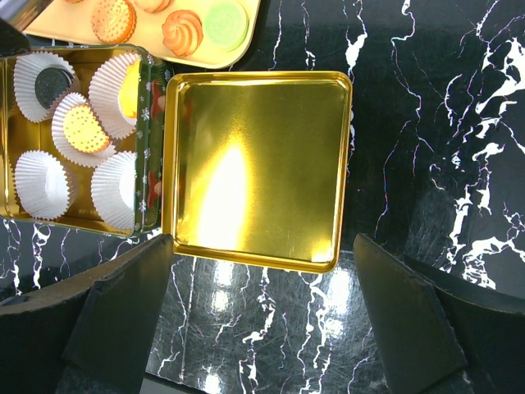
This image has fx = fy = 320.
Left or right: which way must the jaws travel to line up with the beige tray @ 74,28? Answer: left
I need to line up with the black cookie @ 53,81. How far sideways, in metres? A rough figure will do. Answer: left by 0.22 m
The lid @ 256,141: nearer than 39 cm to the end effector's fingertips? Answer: yes
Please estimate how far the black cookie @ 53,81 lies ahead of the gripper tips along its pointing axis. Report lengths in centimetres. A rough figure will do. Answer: 23 cm
